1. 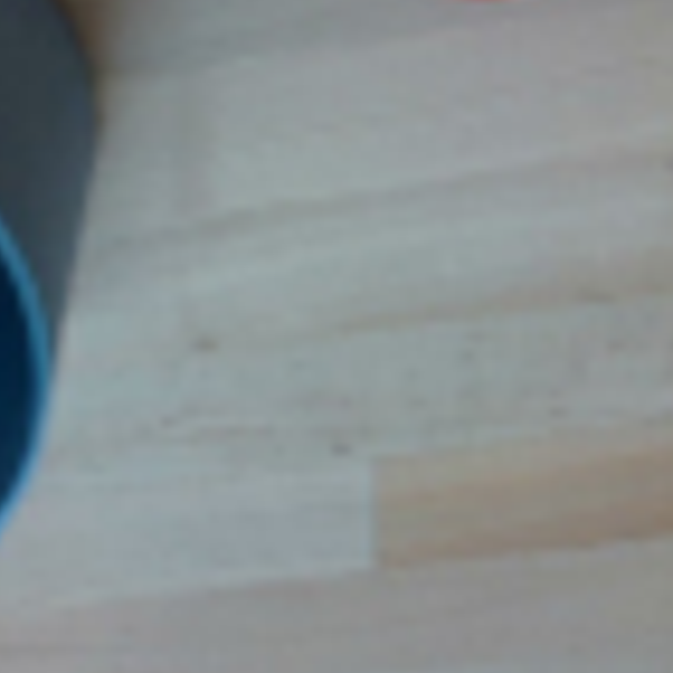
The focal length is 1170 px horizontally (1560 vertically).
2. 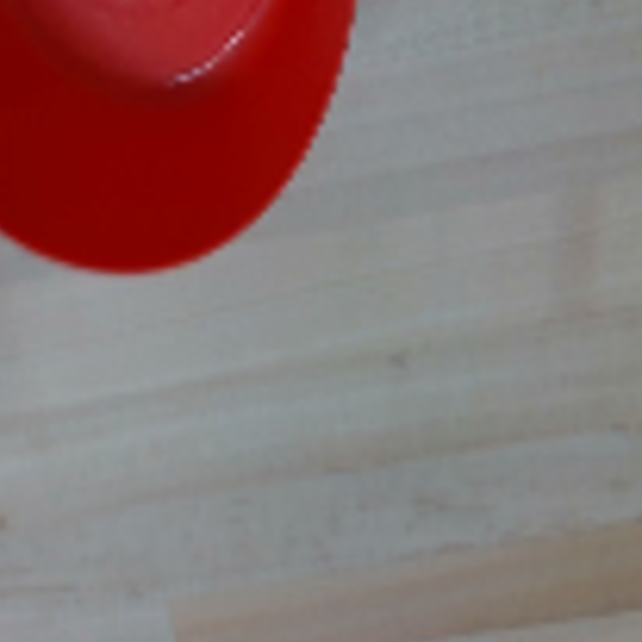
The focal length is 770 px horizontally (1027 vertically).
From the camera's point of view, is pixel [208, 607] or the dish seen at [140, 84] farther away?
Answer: Pixel [208, 607]
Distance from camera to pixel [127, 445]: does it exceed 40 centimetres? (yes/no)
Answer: No
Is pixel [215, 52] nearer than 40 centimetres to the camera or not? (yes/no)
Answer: Yes
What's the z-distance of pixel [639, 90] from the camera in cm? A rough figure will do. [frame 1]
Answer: 35 centimetres
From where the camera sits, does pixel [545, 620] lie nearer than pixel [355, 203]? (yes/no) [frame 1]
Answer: No
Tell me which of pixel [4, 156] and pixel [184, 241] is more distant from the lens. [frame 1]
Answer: Pixel [184, 241]
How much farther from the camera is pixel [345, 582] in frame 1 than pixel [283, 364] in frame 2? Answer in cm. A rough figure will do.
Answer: 16 centimetres
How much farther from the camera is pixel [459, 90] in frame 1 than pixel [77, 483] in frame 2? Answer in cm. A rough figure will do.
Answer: 8 centimetres
